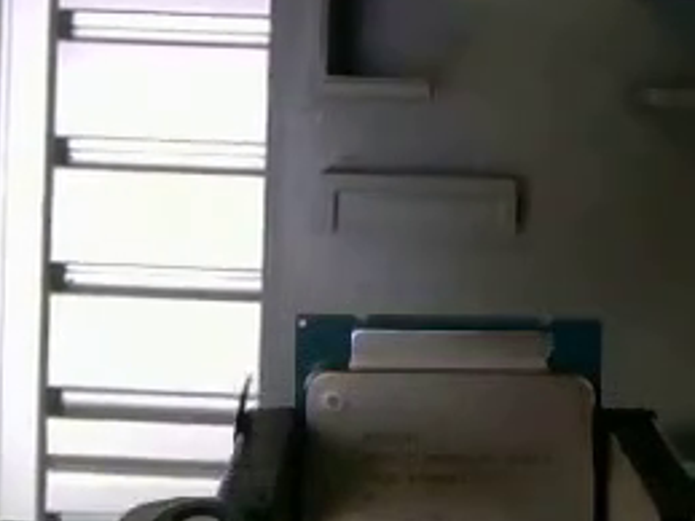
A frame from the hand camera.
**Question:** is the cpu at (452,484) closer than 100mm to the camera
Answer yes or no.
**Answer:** No

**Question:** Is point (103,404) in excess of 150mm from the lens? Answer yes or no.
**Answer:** Yes

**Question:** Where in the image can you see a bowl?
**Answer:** I can't find the bowl in this picture.

